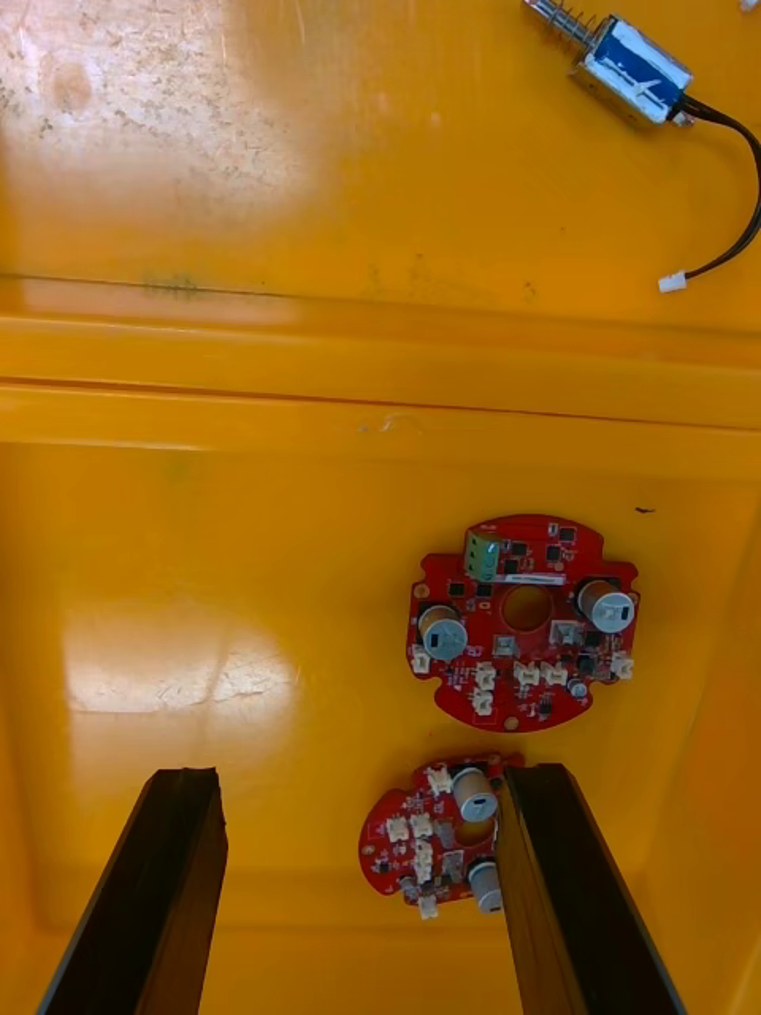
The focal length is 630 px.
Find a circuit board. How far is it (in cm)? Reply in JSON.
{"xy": [519, 625], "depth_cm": 25.0}
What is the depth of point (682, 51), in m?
0.19
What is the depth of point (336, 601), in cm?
24.8
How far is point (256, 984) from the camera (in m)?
0.30
